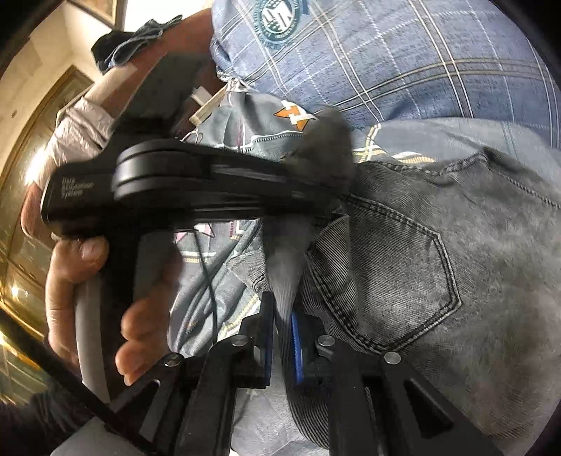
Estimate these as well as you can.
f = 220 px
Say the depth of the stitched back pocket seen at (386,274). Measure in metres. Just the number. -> 0.131
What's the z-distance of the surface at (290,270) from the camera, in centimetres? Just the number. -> 12.4
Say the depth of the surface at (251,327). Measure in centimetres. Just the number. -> 9.4
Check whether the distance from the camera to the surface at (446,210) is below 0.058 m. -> Nope
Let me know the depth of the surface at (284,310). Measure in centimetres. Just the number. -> 11.5
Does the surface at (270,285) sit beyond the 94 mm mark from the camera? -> Yep
